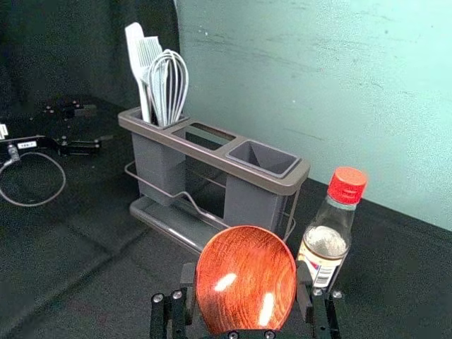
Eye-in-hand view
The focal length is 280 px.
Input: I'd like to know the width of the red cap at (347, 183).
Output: 0.030 m
